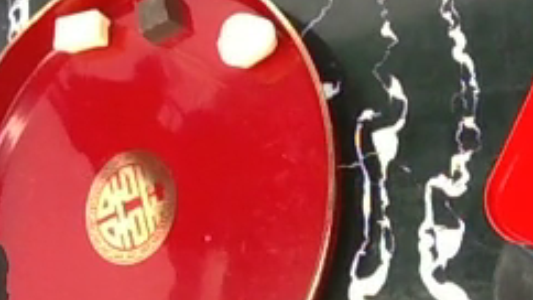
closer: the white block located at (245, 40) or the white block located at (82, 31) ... white block located at (245, 40)
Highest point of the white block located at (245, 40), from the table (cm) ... 2.4
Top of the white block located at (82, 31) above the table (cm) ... 2.1
